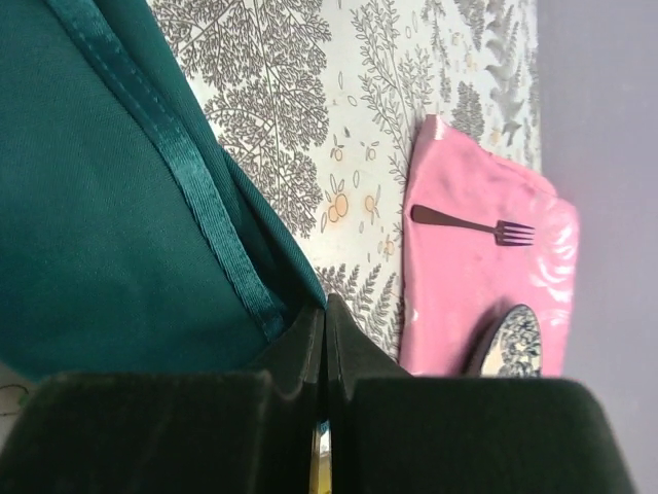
1. Which way should the wrist camera pan, right or left, to bring the purple fork at (510, 234) to the middle of the image?
Right
2. For a narrow frame that holds only half the photo, left or right, which half should go in so the part of the cloth at (465, 280) is excluded?
Left
